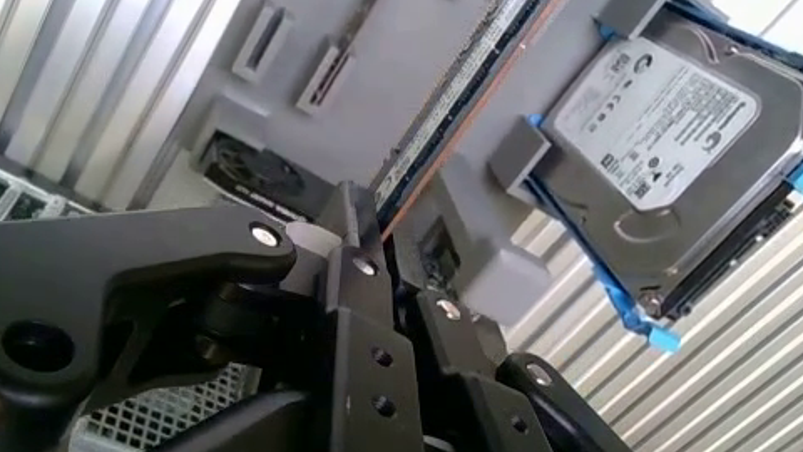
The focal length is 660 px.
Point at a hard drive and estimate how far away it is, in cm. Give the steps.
Position in the image: (680, 134)
Opposite edges: (595, 254), (760, 52)
Apparent size = √((760 - 595)² + (254 - 52)²) = 261 px
Physical size ≈ 10.1 cm
Distance = focal length × physical size / apparent size = 660 × 10.1 / 261 = 25.5 cm
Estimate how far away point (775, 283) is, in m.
0.455
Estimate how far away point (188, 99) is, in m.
0.351
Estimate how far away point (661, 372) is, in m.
0.490
